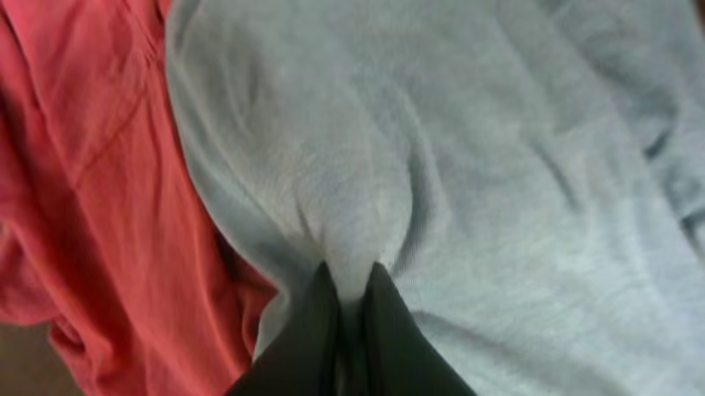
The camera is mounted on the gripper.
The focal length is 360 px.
<question>Need depth of point (18, 43) from the camera.
1: 16 millimeters 2: 35 millimeters 3: 169 millimeters 4: 77 millimeters</question>
<answer>3</answer>
<question>Range to point (85, 306)?
1: 163 millimeters 2: 103 millimeters 3: 258 millimeters 4: 408 millimeters</question>
<answer>1</answer>
<question>What's the camera depth reading for point (50, 220)?
1: 419 millimeters 2: 264 millimeters 3: 166 millimeters 4: 104 millimeters</question>
<answer>3</answer>
<question>Calculate the distance from point (50, 220) to point (63, 228).</question>
<answer>7 millimeters</answer>
<question>Compute the depth of point (82, 311) in camera coordinates.
1: 163 millimeters 2: 101 millimeters</question>
<answer>1</answer>
